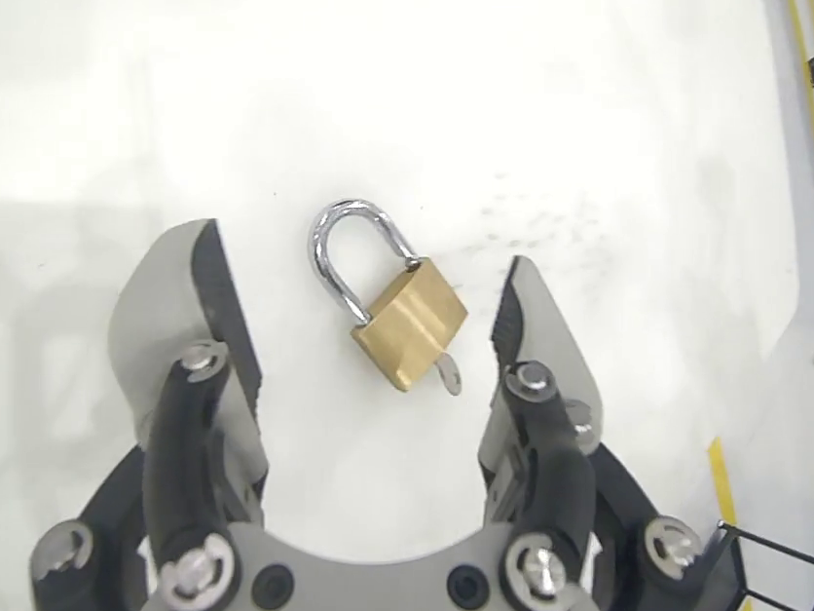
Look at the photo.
Input: I'm wondering whether the small brass padlock is less wide than 90 millimetres.
(a) Yes
(b) No
Output: (a) Yes
Input: Work out how far the silver shackle is from the camera's viewpoint.
(a) 174 millimetres
(b) 85 millimetres
(c) 357 millimetres
(d) 730 millimetres
Output: (a) 174 millimetres
Input: From where this photo was taken, how far away is the small brass padlock?
(a) 184 millimetres
(b) 123 millimetres
Output: (a) 184 millimetres
